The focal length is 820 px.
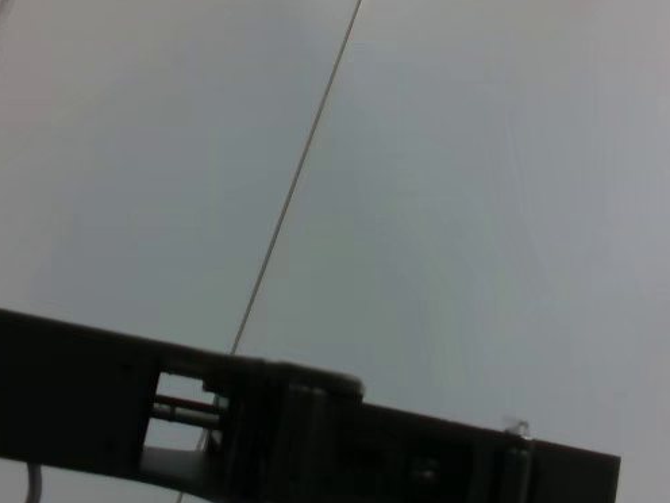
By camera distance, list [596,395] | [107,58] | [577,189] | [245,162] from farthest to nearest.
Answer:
[107,58] > [245,162] > [577,189] > [596,395]

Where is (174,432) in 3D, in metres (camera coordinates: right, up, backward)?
(-0.112, -0.127, -0.570)

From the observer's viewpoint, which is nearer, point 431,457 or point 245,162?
point 431,457

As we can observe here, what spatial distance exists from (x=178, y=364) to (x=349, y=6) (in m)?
0.601

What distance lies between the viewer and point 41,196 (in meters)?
0.710

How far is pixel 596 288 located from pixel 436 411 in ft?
0.417

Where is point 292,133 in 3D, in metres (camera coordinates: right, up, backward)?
(-0.034, 0.094, -0.653)

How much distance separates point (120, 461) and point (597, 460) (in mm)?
81

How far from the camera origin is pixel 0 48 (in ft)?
2.658

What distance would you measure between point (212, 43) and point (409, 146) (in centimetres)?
22.2

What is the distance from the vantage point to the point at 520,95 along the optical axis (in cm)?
60.1

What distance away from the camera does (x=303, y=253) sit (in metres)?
0.601

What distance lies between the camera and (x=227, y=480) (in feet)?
0.410

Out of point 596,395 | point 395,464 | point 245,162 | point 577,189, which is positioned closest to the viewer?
point 395,464

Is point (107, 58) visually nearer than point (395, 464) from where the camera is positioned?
No

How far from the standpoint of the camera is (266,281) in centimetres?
60.1

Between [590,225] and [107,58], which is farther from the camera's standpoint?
[107,58]

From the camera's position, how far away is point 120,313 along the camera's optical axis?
630mm

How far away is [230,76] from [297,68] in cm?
6.1

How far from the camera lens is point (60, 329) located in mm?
130

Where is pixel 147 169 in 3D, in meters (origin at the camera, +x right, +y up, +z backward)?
(-0.157, 0.068, -0.686)

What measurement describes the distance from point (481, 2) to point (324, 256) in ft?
0.780

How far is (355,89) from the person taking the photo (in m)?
0.652
